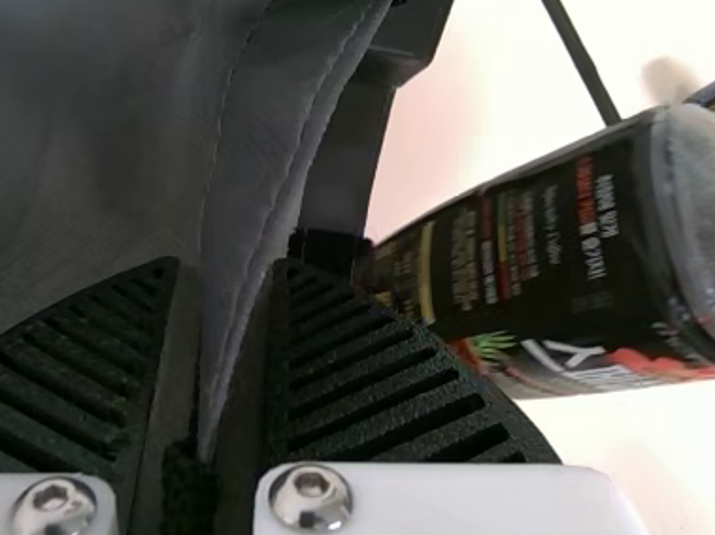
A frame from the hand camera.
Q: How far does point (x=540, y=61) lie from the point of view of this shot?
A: ~51 cm
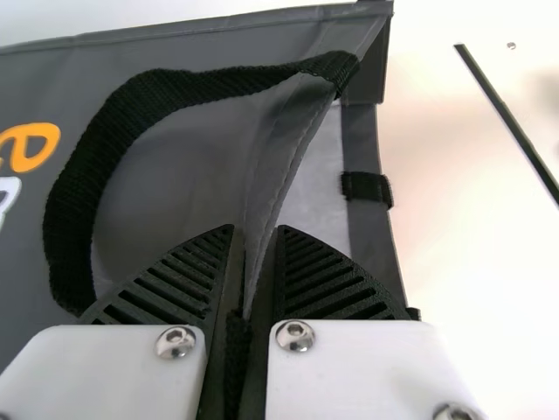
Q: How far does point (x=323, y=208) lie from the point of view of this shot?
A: ~38 cm
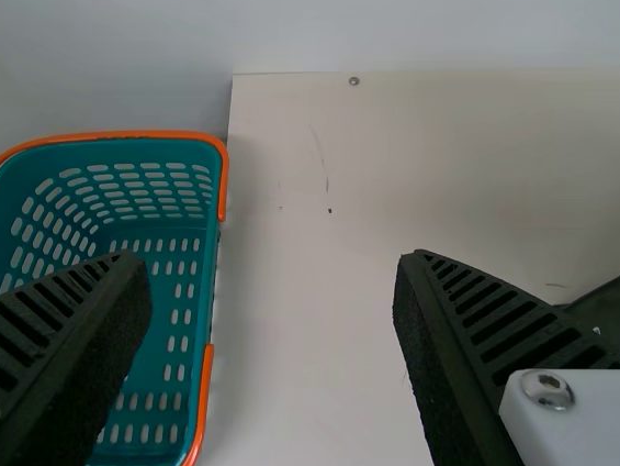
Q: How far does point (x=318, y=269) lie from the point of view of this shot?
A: ~47 cm
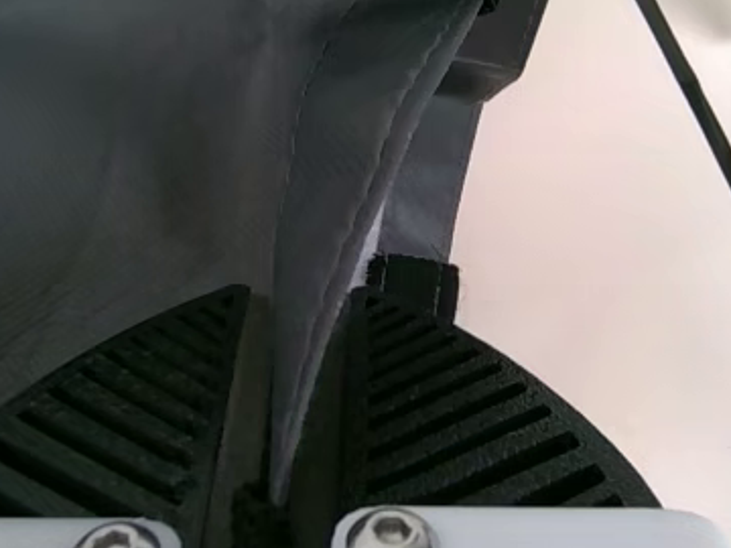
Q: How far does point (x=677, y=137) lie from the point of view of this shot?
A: ~49 cm
